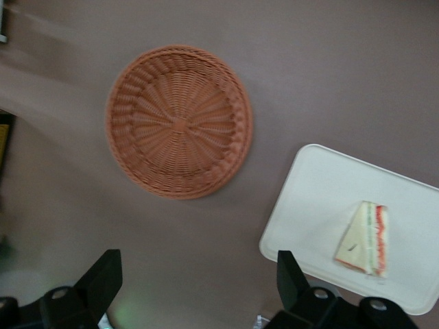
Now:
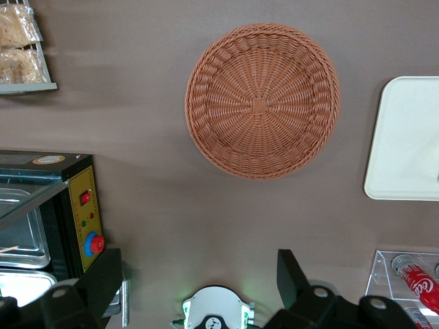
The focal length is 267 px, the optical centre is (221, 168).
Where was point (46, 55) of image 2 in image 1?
[6, 10]
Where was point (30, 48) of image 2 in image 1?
out of view
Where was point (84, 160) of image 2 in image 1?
[1, 116]
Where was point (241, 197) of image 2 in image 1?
[141, 210]
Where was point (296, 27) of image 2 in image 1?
[236, 66]
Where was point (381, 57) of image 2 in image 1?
[304, 120]
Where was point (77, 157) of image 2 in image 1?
out of view
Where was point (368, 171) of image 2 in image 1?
[268, 226]
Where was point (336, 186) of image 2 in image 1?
[235, 232]
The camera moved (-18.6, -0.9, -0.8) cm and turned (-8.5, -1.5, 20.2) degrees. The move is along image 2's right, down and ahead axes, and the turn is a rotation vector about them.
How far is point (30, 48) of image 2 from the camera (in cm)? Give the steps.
Match in image 1: out of view, so can't triangulate
Depth by eye ≈ 52.2 cm
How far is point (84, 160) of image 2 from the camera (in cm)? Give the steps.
Match in image 1: (1, 116)
Lens distortion: small
Corrected for the turn = (1, 116) rotated by (8.5, 1.5, -20.2) degrees = (-3, 155)
Parallax in x = -3 − 84 = -87 px
Pixels from centre = -3 − 221 = -224 px
Depth = (focal length × move right − pixels from centre × move ahead) ÷ parallax = (267 × (-18.6) − (-224) × (-0.8)) ÷ (-87) = (-4966.2 − 179.2) ÷ (-87) = -5145.4 ÷ (-87) = 59.1 cm
